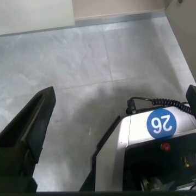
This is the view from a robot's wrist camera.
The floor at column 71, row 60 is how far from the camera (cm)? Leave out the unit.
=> 78.9
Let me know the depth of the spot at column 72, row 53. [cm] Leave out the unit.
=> 79.1
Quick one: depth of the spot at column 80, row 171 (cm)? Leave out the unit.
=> 76.0
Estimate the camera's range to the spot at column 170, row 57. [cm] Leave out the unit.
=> 83.6
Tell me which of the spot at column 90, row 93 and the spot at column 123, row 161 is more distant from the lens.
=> spot at column 90, row 93
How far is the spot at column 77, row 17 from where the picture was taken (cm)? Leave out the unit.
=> 66.1
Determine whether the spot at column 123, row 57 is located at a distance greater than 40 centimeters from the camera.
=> yes
